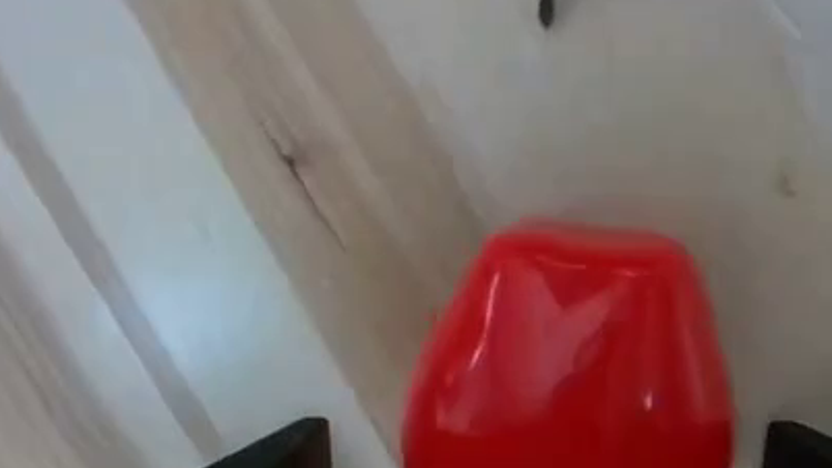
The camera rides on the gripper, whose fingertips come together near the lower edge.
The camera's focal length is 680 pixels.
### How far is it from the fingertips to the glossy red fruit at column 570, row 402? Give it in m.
0.017 m

